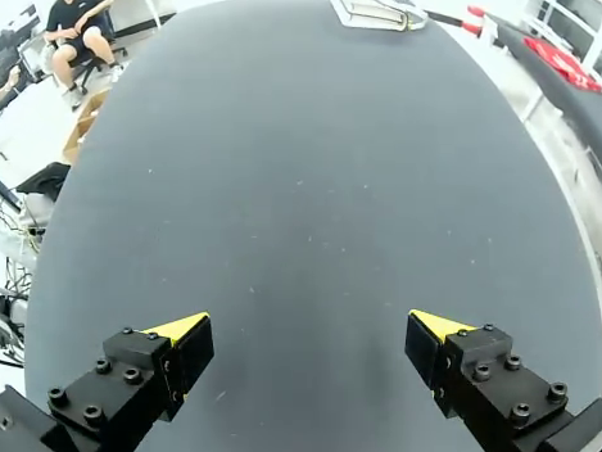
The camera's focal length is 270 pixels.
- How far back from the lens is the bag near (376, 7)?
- about 16.1 inches
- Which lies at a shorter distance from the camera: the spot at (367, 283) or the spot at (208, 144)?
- the spot at (367, 283)
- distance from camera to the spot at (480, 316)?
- about 7.4 inches
